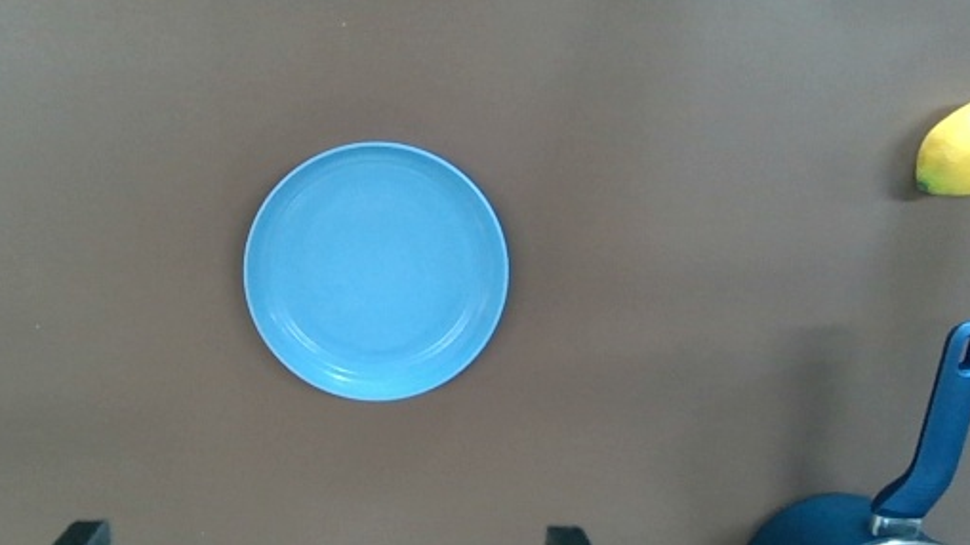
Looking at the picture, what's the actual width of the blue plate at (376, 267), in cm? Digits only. 20.1
